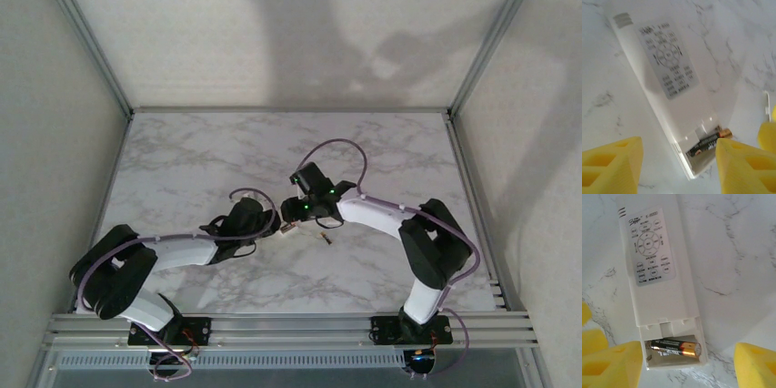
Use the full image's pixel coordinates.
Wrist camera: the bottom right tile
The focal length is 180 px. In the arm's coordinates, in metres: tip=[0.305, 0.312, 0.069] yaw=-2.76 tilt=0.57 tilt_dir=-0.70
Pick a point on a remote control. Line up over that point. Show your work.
Remote control: pixel (657, 298)
Where the gripper would land: (708, 329)
Gap right in the image ~ -0.037 m
Gap up in the image ~ 0.026 m
Image right, in the arm's axes = (cos(yaw), sin(yaw)) = (cos(-2.76), sin(-2.76)) = (-0.928, -0.372)
Image up, in the arm's axes = (-sin(yaw), cos(yaw)) = (0.372, -0.928)
Move = gap right * image right + gap up * image up = -0.037 * (-0.928, -0.372) + 0.026 * (0.372, -0.928) = (0.044, -0.010) m
Target = tip + move = (0.305, 0.312) + (0.044, -0.010) = (0.349, 0.302) m
Distance to move = sqrt(0.044**2 + (-0.010)**2) = 0.045 m
Lined up to begin with (within 0.02 m)? 0.045 >= 0.02, so no
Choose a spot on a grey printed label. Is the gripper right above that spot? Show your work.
Grey printed label: pixel (648, 246)
Where the gripper would land: (708, 329)
Gap right in the image ~ -0.044 m
Gap up in the image ~ 0.067 m
Image right, in the arm's axes = (cos(yaw), sin(yaw)) = (cos(-2.76), sin(-2.76)) = (-0.928, -0.372)
Image up, in the arm's axes = (-sin(yaw), cos(yaw)) = (0.372, -0.928)
Move = gap right * image right + gap up * image up = -0.044 * (-0.928, -0.372) + 0.067 * (0.372, -0.928) = (0.066, -0.046) m
Target = tip + move = (0.305, 0.312) + (0.066, -0.046) = (0.371, 0.266) m
Distance to move = sqrt(0.066**2 + (-0.046)**2) = 0.080 m
Lined up (within 0.02 m)? 0.080 >= 0.02, so no
